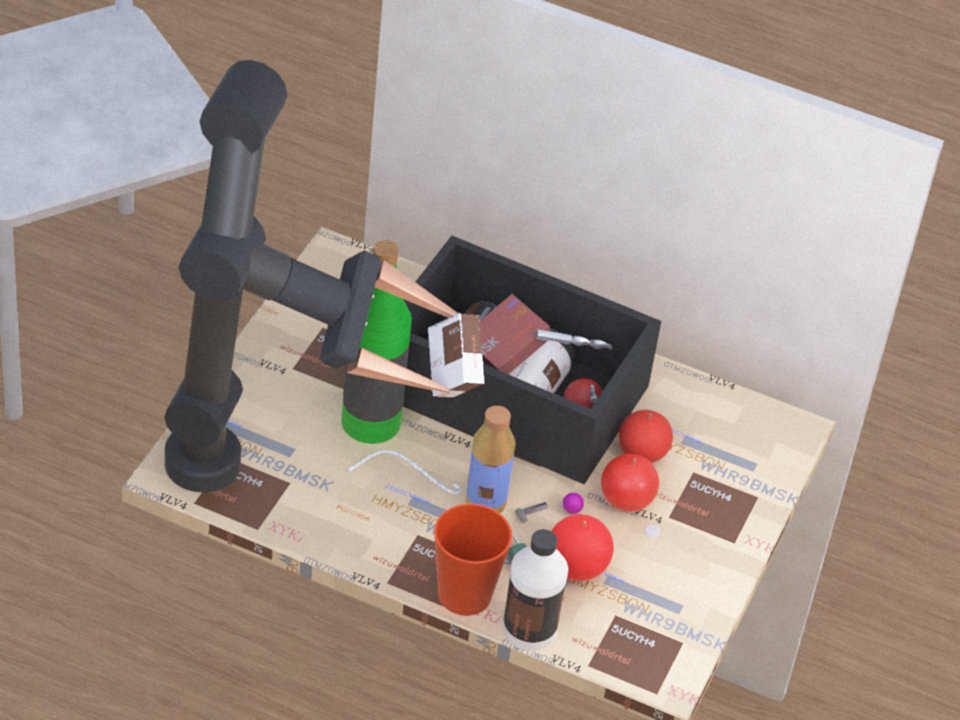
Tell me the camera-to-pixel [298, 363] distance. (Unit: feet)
About 10.9 ft.
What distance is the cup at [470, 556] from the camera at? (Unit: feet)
About 10.1 ft.
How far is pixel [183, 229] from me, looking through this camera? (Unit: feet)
About 15.3 ft.
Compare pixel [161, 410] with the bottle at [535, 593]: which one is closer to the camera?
The bottle at [535, 593].
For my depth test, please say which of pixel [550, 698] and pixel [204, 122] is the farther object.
Pixel [550, 698].
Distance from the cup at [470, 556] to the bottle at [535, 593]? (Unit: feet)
About 0.5 ft.
